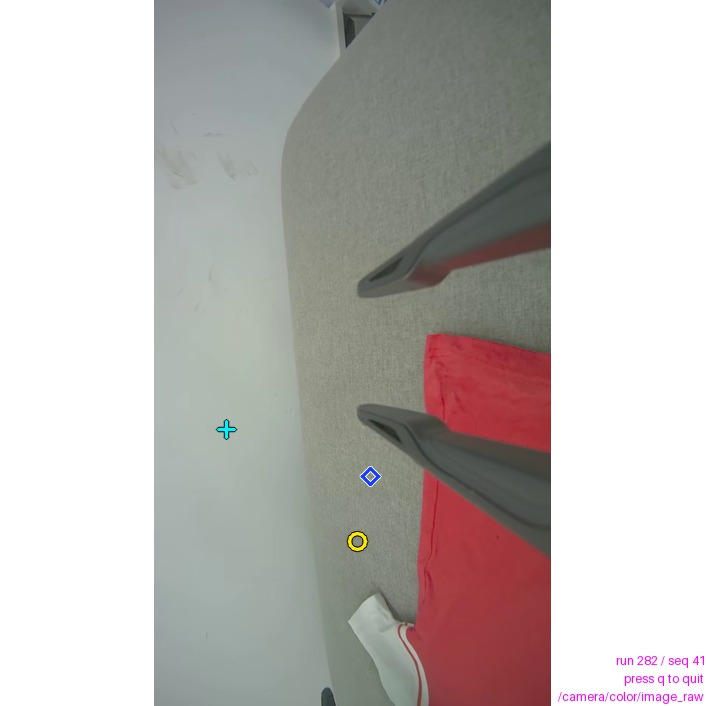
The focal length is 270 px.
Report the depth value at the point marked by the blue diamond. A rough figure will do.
Approx. 284 mm
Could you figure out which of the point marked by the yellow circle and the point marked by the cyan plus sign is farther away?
The point marked by the cyan plus sign
